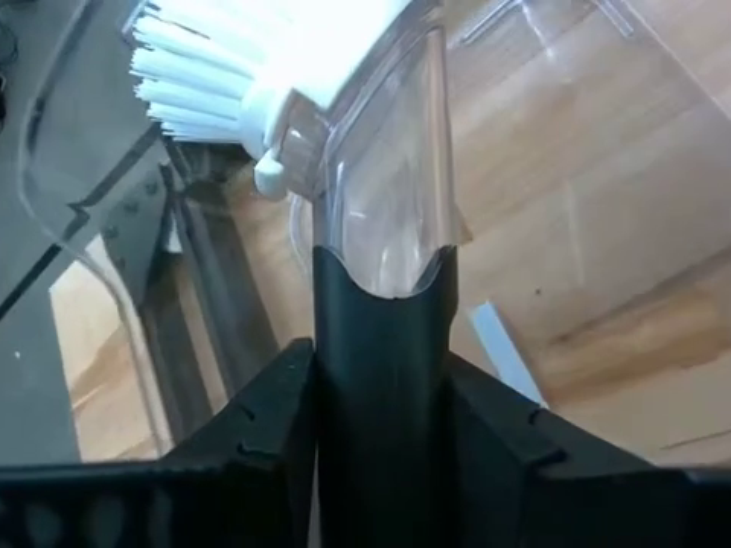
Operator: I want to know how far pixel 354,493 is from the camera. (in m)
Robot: 0.086 m or so.
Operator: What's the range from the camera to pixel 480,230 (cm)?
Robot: About 20.0 cm from the camera.
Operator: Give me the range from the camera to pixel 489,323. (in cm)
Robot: Approximately 19.2 cm.
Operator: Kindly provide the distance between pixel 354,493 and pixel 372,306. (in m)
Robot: Around 0.033 m, point to point.
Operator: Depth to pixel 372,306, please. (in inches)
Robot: The camera is 3.4 in from pixel 372,306.
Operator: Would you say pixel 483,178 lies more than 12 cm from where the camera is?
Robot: yes
